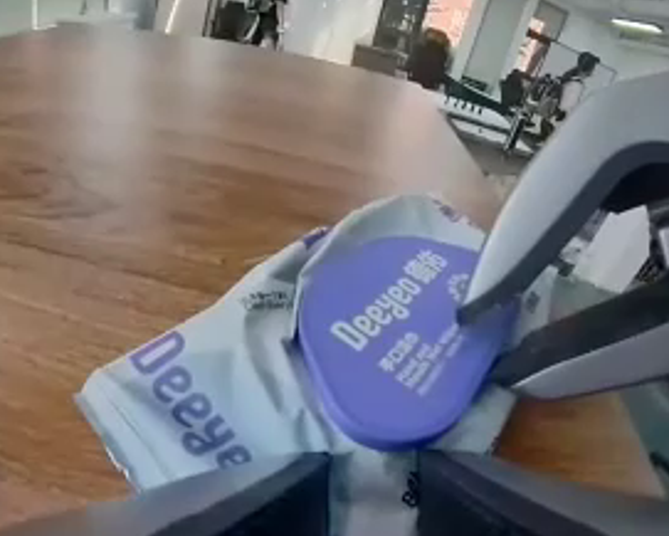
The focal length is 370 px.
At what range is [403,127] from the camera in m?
0.489

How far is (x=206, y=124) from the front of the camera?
1.116 ft

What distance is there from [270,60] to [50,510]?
0.779 meters

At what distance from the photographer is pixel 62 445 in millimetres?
103

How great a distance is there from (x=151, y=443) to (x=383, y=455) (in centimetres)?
7.0

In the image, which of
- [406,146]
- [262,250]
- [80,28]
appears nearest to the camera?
[262,250]

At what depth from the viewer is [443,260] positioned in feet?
0.512

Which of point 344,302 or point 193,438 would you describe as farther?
point 344,302

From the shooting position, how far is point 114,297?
0.157m

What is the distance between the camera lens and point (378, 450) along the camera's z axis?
111 mm

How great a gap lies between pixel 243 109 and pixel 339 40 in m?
5.096

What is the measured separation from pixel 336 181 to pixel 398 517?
242 millimetres

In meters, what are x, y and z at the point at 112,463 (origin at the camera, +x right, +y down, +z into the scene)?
(-0.072, 0.062, 0.104)

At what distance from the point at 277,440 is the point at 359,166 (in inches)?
10.70

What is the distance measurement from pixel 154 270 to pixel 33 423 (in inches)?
3.50

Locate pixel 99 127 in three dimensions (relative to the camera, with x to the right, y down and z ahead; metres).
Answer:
(-0.209, -0.124, 0.295)

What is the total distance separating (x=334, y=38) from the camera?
180.36 inches

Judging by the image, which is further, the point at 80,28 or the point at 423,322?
the point at 80,28

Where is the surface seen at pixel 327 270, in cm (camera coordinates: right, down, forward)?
(-0.3, 0.1, 15.1)

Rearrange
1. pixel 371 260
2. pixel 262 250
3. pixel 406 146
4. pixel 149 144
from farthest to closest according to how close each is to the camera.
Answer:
pixel 406 146 > pixel 149 144 > pixel 262 250 > pixel 371 260

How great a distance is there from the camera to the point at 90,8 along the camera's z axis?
3663 mm

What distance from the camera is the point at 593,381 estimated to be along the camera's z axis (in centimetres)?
10.1

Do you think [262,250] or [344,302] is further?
[262,250]
